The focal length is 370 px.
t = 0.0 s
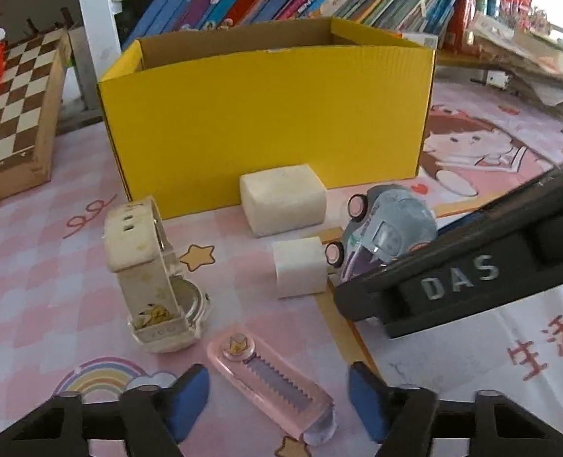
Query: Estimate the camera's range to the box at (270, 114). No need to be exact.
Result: 10 inches
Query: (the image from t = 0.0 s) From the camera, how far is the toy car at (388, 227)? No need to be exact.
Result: 7 inches
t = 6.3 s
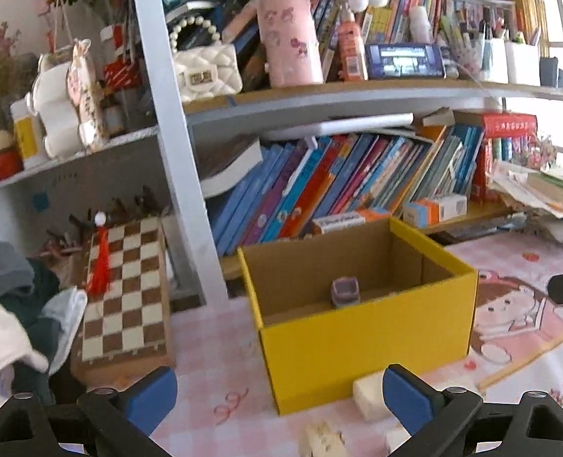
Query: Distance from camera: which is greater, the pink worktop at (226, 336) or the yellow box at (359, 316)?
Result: the pink worktop
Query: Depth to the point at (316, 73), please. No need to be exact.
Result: 22 inches
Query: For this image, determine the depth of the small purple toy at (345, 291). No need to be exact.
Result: 21 inches
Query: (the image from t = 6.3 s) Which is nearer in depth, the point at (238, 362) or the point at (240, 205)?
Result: the point at (238, 362)
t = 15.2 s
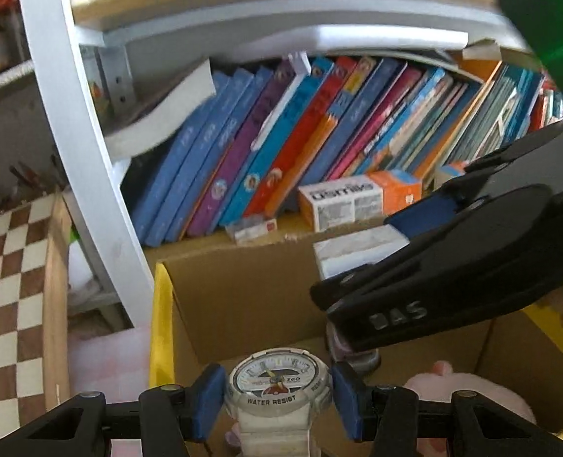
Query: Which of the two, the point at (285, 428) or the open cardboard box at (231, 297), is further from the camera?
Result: the open cardboard box at (231, 297)
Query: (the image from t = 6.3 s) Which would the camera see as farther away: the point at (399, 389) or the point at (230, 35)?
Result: the point at (230, 35)
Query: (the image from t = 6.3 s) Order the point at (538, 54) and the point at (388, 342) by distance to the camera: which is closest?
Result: the point at (388, 342)
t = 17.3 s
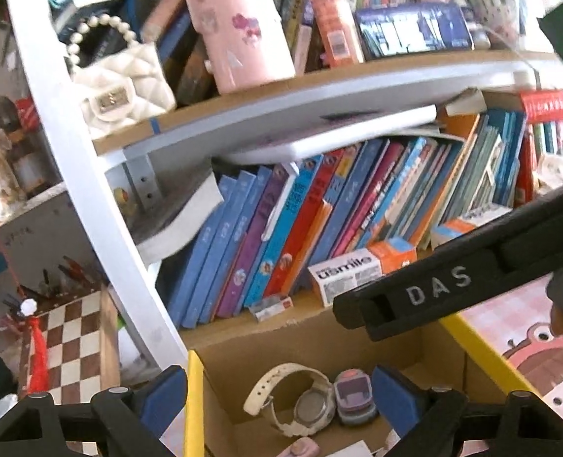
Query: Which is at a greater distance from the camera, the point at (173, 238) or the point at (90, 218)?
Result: the point at (173, 238)
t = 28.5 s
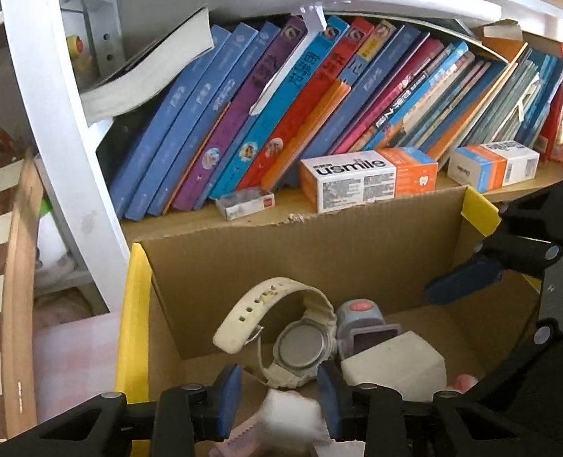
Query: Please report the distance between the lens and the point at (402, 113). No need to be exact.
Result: 16 inches
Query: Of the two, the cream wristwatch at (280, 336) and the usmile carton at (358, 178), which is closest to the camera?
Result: the cream wristwatch
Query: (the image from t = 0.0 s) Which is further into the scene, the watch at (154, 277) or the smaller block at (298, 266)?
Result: the smaller block
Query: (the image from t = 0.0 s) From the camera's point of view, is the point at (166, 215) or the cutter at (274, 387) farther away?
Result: the point at (166, 215)
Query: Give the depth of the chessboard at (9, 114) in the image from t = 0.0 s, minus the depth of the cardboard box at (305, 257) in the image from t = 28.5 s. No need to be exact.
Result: 4 inches
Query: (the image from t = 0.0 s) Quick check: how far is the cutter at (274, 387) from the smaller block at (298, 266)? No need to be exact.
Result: 3 inches
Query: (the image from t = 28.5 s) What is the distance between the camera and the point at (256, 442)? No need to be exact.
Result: 8 inches
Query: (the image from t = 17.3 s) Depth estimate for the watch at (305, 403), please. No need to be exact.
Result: 14 inches
